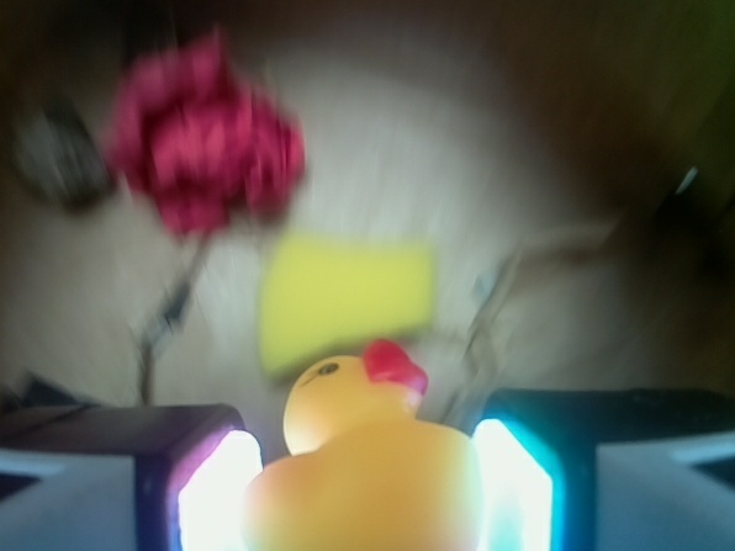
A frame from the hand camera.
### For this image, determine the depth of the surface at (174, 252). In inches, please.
about 5.8 inches

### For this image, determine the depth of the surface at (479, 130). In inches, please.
about 6.0 inches

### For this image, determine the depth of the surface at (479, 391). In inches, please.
about 5.7 inches

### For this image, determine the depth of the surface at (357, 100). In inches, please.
about 5.9 inches

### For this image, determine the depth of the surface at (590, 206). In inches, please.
about 6.0 inches

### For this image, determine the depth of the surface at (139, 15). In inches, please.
about 5.7 inches

